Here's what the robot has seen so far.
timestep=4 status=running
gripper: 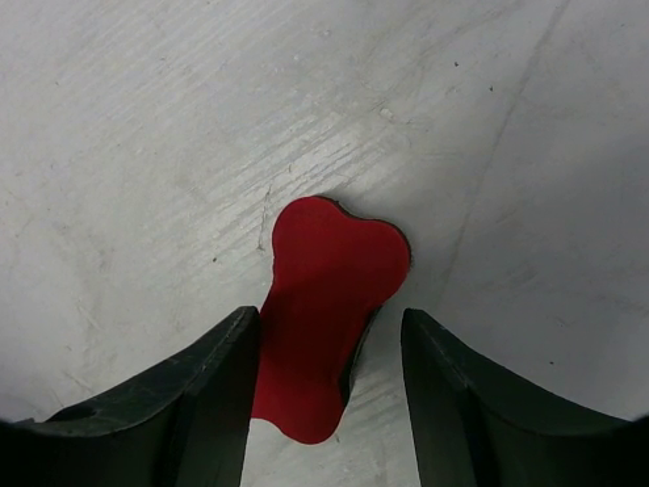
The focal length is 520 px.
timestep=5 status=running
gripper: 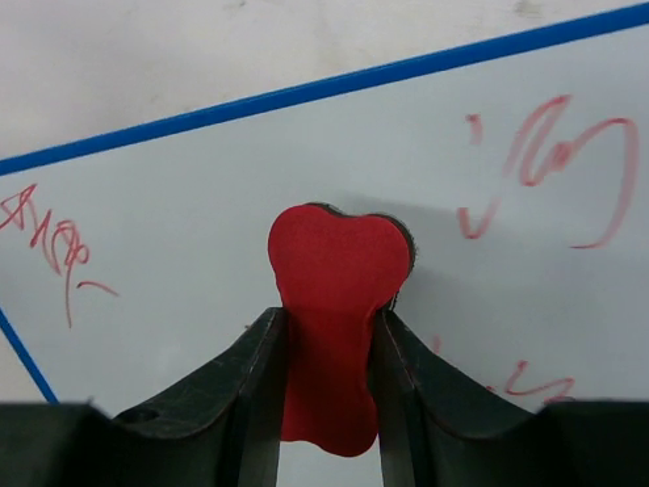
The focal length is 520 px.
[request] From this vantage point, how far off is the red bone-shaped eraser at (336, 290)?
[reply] 13.6 cm.
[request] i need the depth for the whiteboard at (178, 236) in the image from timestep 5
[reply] 20.2 cm.
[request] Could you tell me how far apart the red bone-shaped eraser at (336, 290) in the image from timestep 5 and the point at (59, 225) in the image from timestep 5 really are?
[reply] 13.3 cm.
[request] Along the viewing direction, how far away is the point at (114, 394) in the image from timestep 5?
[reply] 25.0 cm.
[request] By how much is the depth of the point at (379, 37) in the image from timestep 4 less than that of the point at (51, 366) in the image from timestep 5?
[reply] 10.0 cm.
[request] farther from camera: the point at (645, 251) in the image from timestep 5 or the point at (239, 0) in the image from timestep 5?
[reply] The point at (239, 0) in the image from timestep 5.
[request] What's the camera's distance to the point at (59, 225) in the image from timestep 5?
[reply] 20.8 cm.
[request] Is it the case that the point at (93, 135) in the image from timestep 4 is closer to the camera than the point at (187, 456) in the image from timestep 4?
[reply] No.
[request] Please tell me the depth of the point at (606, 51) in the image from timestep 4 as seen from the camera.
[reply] 13.7 cm.
